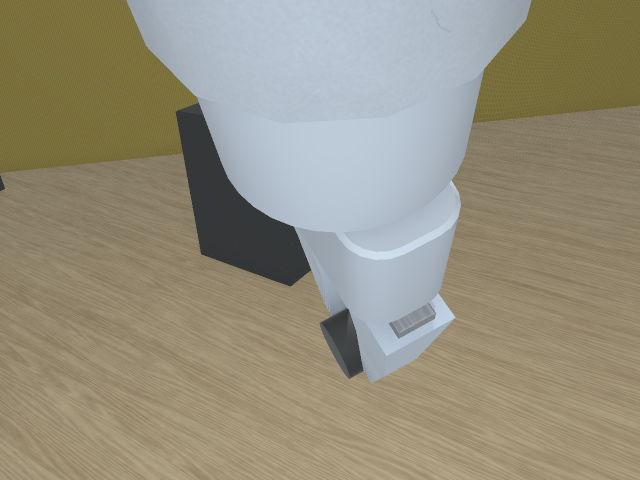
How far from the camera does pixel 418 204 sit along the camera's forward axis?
141 mm

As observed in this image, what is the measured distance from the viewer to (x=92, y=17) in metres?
2.955

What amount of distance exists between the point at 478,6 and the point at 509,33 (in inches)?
0.77

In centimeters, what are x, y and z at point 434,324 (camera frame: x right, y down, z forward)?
(3.8, 2.8, 18.7)

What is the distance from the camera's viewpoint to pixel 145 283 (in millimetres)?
2167

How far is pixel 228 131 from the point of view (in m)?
0.122

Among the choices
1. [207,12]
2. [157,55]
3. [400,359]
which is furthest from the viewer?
[400,359]

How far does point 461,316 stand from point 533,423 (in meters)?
0.474

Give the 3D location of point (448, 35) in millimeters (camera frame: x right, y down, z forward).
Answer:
(20, -32, 89)

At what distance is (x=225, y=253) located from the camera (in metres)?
2.233

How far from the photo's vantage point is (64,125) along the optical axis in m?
3.194

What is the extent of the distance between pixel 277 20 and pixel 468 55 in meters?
0.034

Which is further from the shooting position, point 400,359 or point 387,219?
point 400,359

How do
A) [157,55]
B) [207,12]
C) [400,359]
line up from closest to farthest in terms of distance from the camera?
1. [207,12]
2. [157,55]
3. [400,359]

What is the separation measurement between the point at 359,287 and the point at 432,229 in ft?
0.095

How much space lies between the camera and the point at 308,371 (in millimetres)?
1701

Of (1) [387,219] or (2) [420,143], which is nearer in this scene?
(2) [420,143]

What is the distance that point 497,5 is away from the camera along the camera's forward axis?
0.090 metres

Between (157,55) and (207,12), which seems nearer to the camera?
(207,12)

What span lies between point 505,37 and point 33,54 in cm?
341.4

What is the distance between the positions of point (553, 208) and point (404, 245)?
2.609m

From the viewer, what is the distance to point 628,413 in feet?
4.923

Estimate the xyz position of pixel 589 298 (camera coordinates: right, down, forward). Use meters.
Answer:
(0.928, 0.201, 1.946)
